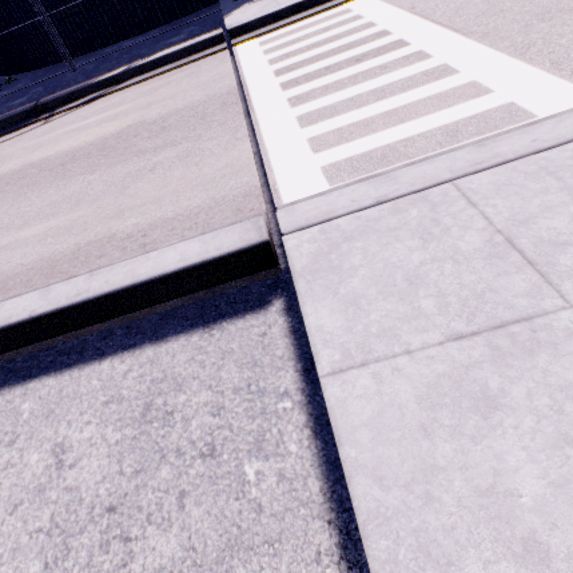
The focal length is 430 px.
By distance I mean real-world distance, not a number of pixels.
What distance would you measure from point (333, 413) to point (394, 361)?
15.9 inches

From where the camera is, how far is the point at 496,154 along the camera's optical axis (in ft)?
10.2

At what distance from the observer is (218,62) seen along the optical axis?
8.10m

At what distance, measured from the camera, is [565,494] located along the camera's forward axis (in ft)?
5.47

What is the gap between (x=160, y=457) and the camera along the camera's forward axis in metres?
2.69

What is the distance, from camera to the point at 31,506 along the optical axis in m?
2.68

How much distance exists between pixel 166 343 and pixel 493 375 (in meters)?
2.30

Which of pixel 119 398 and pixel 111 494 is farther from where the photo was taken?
pixel 119 398

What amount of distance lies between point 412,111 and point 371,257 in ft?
8.31

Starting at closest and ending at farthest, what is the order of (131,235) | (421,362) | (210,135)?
(421,362) < (131,235) < (210,135)

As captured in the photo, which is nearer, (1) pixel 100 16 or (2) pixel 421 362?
(2) pixel 421 362

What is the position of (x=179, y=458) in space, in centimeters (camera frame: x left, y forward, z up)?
(67, 265, -104)

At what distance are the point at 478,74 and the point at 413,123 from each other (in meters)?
1.11

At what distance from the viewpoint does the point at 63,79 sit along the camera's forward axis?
11.1 meters

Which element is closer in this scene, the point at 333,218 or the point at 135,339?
the point at 333,218

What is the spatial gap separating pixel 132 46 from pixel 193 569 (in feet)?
43.4

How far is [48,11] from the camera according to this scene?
12.2 meters

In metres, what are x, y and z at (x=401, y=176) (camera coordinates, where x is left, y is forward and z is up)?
(-0.85, 3.23, 0.83)

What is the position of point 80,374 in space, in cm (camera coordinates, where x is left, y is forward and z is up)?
(166, 337, -70)

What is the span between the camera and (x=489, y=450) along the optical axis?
1.82 metres

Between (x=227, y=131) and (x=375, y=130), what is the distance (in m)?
2.07

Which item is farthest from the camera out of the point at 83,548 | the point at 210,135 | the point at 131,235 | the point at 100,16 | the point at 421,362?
the point at 100,16

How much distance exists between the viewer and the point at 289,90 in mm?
5937
